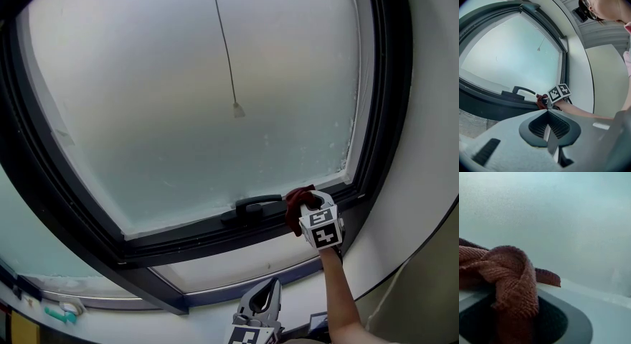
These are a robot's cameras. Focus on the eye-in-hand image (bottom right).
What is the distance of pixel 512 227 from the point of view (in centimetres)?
12.7

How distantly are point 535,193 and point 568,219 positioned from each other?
1.81 inches

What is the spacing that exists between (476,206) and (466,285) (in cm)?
8.8

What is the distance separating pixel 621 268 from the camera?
0.502 feet

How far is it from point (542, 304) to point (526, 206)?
95 mm

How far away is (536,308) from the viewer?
0.08 m

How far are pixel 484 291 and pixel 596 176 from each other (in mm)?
160

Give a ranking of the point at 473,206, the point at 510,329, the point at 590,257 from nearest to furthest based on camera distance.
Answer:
the point at 510,329, the point at 473,206, the point at 590,257

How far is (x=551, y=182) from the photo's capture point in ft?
0.39

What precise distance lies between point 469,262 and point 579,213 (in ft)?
0.39

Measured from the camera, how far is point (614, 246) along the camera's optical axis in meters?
0.14

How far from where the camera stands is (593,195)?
0.420 ft

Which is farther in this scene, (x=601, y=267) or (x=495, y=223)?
(x=601, y=267)

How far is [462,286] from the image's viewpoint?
84mm

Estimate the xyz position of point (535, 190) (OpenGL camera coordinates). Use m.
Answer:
(-0.008, 0.071, -0.120)

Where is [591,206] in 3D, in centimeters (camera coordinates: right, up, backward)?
(5.4, 5.3, -13.1)

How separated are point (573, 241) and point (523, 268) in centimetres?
7.5

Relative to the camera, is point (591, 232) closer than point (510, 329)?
No

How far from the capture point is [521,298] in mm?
77

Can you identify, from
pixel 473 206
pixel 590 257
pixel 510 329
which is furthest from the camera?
pixel 590 257

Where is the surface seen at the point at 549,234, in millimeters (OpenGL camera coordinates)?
(6, 25, -133)

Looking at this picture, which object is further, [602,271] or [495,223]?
[602,271]

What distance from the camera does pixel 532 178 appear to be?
0.382 ft
